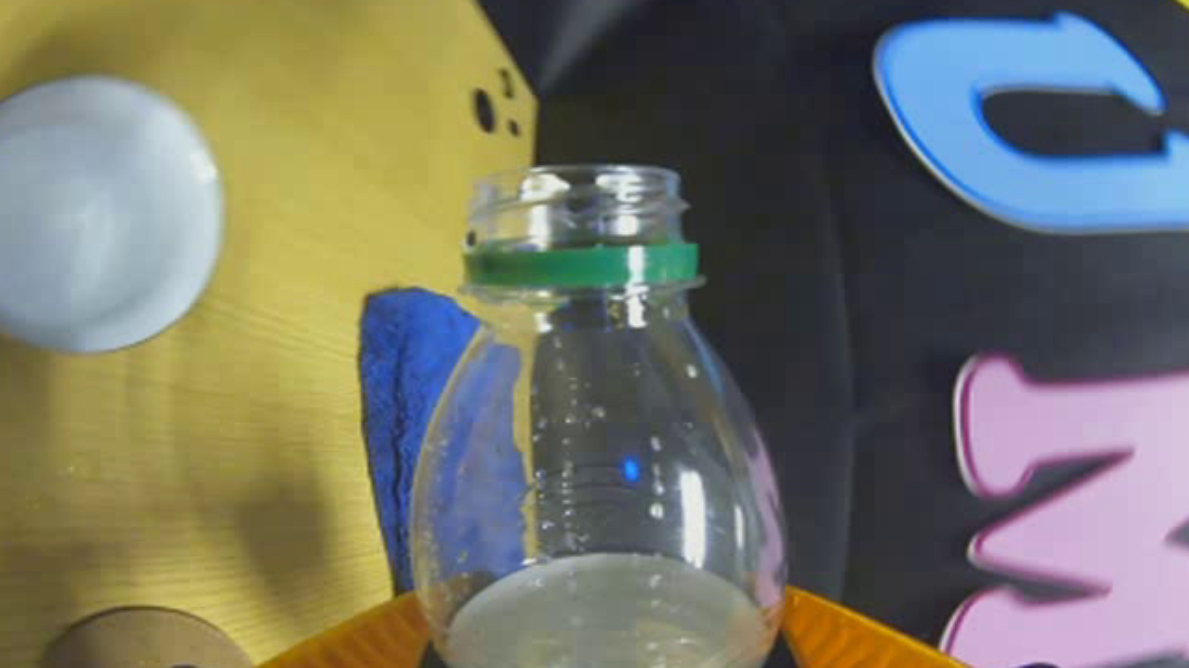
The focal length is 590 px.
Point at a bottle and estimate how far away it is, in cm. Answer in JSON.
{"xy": [594, 499], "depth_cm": 8.4}
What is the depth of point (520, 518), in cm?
8.5
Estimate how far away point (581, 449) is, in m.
0.083
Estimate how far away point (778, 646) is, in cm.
10.5
